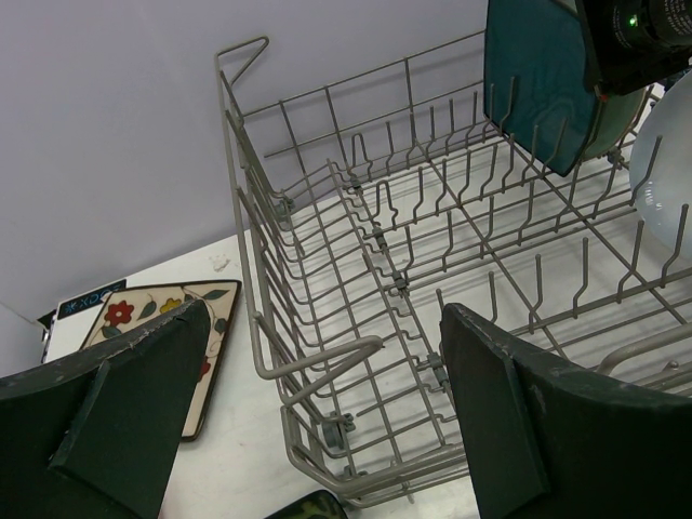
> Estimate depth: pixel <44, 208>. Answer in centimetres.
55.5 centimetres
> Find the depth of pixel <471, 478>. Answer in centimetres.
11.6 centimetres
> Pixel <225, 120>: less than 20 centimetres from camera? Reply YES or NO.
NO
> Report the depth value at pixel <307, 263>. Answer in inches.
21.8 inches
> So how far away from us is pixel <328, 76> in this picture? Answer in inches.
21.2 inches
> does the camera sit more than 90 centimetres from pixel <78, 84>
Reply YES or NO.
NO
